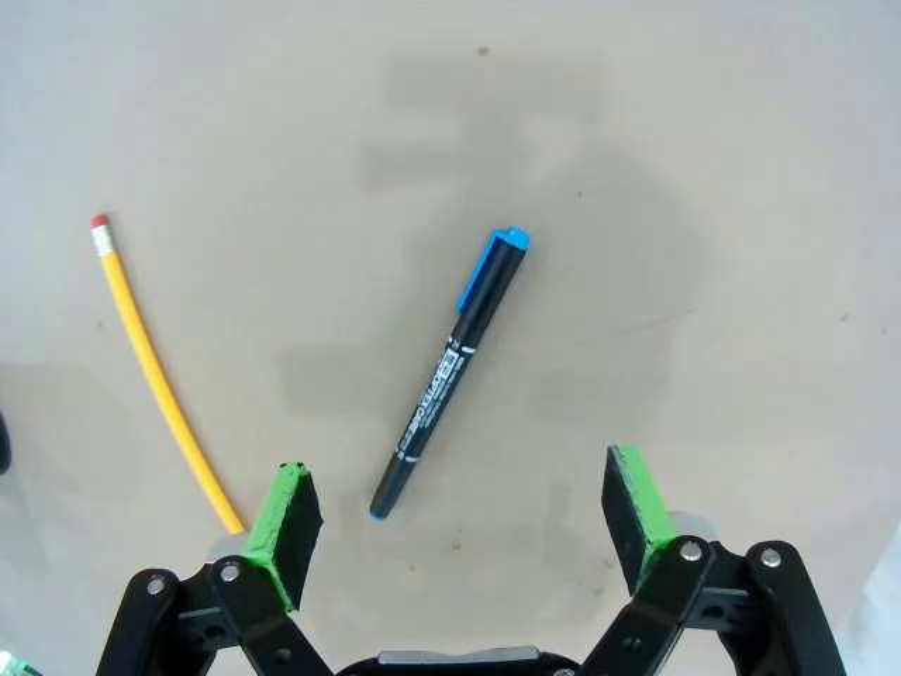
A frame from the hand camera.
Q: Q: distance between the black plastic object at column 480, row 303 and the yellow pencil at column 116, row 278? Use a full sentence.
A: Going straight from the black plastic object at column 480, row 303 to the yellow pencil at column 116, row 278 covers 153 millimeters.
